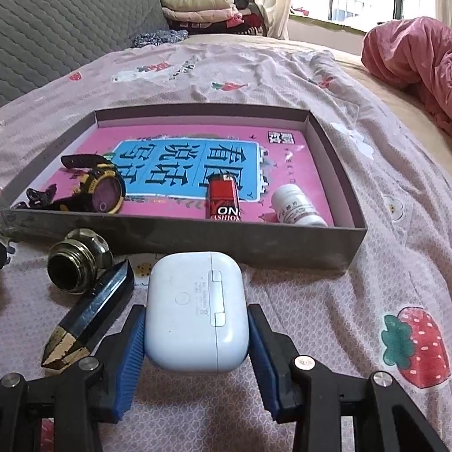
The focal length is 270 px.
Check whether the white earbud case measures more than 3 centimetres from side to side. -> Yes.
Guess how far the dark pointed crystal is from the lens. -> The depth is 14.6 centimetres.
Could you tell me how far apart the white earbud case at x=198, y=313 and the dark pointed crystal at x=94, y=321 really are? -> Just about 7.6 centimetres.
